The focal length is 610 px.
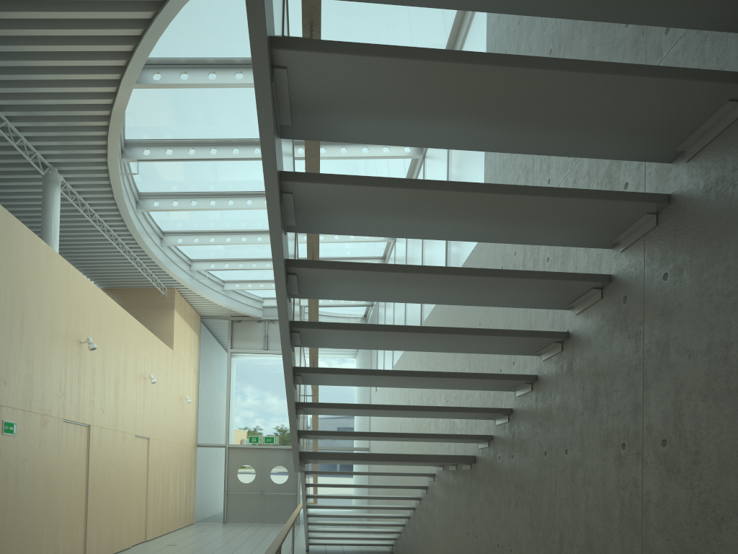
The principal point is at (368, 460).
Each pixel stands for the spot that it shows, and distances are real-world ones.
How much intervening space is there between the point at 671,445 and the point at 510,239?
116cm

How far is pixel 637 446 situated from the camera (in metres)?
2.59

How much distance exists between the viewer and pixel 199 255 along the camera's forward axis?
13.2 meters

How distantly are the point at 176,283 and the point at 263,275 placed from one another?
7.18ft

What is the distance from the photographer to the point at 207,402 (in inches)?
661

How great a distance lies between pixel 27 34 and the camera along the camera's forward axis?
546 cm

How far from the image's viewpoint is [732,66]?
6.68ft

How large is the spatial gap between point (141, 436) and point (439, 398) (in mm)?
6892

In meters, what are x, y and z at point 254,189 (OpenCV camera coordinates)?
(-1.86, -4.42, 9.99)

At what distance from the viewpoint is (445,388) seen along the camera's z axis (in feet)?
13.8

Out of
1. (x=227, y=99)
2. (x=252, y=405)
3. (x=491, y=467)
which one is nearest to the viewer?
(x=491, y=467)

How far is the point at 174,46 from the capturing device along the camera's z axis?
6.45 meters

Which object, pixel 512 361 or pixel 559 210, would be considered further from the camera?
pixel 512 361

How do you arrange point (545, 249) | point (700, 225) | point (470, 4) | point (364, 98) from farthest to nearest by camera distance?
point (545, 249), point (700, 225), point (364, 98), point (470, 4)

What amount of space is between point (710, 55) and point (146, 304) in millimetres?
13350

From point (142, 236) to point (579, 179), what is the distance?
9.09 m

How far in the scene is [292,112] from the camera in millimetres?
2102

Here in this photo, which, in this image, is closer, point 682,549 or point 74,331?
point 682,549

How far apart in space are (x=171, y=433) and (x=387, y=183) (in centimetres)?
1240

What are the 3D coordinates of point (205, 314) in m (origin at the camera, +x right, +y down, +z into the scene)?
(-4.43, -3.95, 16.61)

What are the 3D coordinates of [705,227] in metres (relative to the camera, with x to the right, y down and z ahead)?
(1.19, -0.82, 2.16)

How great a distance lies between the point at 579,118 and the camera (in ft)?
6.91
